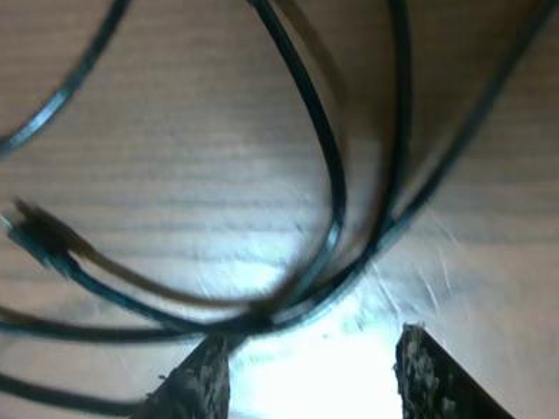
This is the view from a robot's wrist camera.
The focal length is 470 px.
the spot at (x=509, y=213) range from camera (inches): 6
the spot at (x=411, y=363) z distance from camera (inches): 3
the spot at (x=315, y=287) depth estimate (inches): 6
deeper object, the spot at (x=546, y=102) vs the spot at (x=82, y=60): spot at (x=82, y=60)
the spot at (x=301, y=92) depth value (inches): 6
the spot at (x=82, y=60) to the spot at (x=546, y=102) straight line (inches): 6
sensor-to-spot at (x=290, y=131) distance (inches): 6
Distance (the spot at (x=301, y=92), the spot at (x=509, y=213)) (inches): 3
